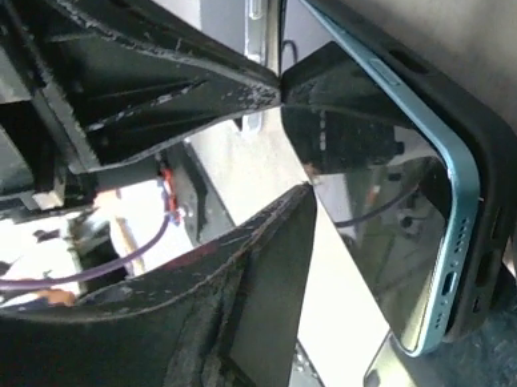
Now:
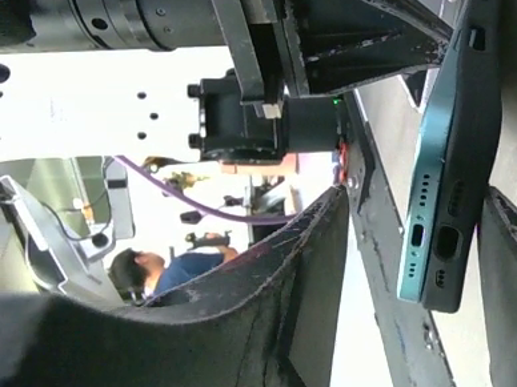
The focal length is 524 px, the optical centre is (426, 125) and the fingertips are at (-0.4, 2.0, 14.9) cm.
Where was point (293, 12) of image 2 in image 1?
[54, 78]
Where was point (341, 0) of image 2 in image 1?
[120, 55]
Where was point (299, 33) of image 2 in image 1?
[69, 101]
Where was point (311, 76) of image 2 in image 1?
[99, 145]
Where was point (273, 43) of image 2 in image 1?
[36, 118]
